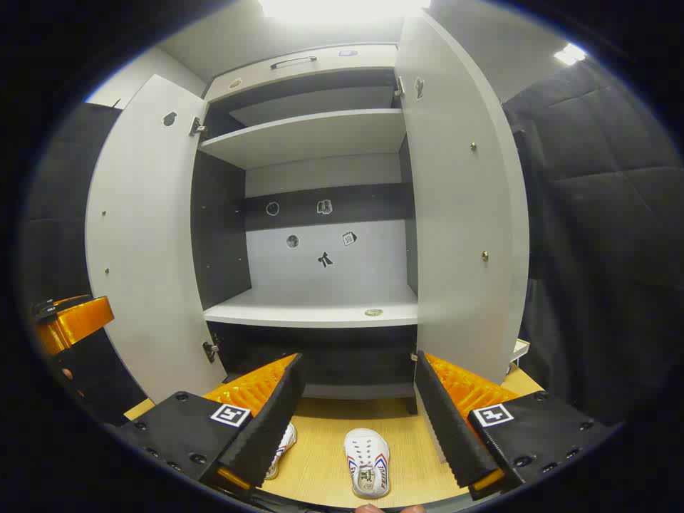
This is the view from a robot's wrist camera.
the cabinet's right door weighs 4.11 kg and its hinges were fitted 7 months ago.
Which is the far one, the surface at (180,312) or the surface at (192,273)? Answer in a sentence.
The surface at (192,273) lies farther out.
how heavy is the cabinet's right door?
4.11 kg
dist the surface at (291,142) to the surface at (192,273)? Tell me briefly.
Roughly 419 mm in a straight line.
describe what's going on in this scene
a tall cabinet stands with both of its doors wide open, showing nearly bare shelves and a few small stickers. a gripper with black and orange fingers reaches in from the bottom, and there are white shoes on the light wood floor. dark fabric hangs on both sides and bright lights shine from the ceiling.
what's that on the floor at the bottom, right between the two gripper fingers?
it's a white shoe with red and blue stripes on it.
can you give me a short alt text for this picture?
a fisheye view of an open, mostly empty white and dark grey cabinet, with gripper jaws in the foreground.
Checking: how far is the shoe cabinet seen at (311,135) from my camera right now? Tell me briefly.
459 mm, roughly.
